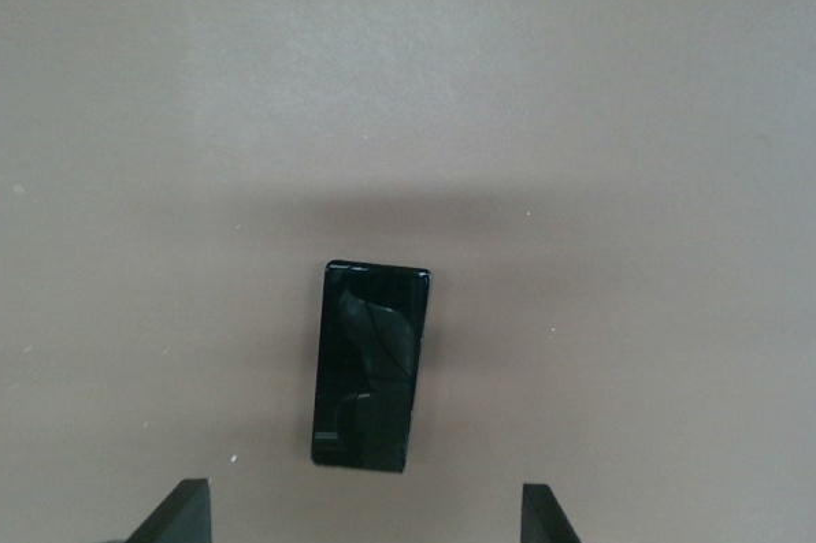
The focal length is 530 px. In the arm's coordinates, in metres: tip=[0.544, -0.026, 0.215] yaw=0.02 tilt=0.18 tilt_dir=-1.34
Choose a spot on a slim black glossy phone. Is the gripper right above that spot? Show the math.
Slim black glossy phone: pixel (373, 311)
Going straight down, the gripper lands at: (375, 305)
Offset right in the picture: about -0.002 m
Offset up in the picture: about -0.004 m
Picture right, in the arm's axes = (cos(yaw), sin(yaw)) = (cos(0.02), sin(0.02)) = (1.000, 0.020)
Picture up, in the arm's axes = (-sin(yaw), cos(yaw)) = (-0.020, 1.000)
Move = offset right * picture right + offset up * picture up = -0.002 * (1.000, 0.020) + (-0.004) * (-0.020, 1.000) = (-0.002, -0.004) m
Target = tip + move = (0.544, -0.026) + (-0.002, -0.004) = (0.542, -0.030) m
Distance to move = sqrt((-0.002)^2 + (-0.004)^2) = 0.004 m
Lined up (within 0.02 m)? 0.004 < 0.02, so yes
